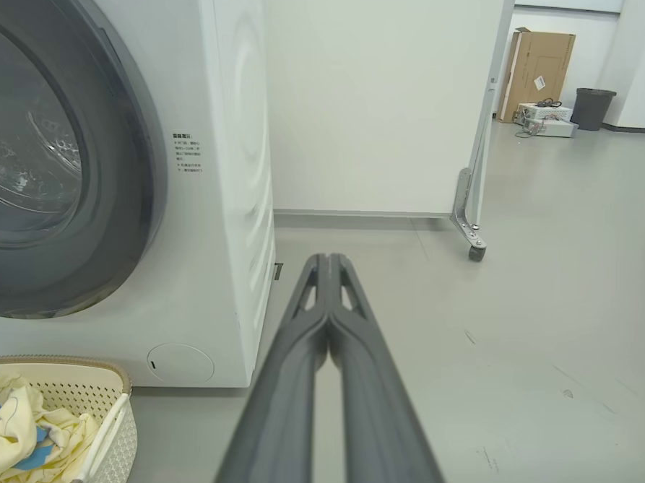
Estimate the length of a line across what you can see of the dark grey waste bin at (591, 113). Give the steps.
Physical size ≈ 27.0 cm
Edges: (588, 129), (597, 90)
Apparent size = sqrt((597 - 588)^2 + (129 - 90)^2) = 40 px
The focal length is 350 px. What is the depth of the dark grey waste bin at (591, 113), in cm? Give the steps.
Depth = focal length * physical size / apparent size = 350 * 27.0 / 40 = 236.2 cm
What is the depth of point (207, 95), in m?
0.373
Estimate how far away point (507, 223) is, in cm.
124.1
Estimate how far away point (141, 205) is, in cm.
38.3
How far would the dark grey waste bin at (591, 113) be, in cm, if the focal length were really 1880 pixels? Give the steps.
Depth = focal length * physical size / apparent size = 1880 * 27.0 / 40 = 1269.0 cm
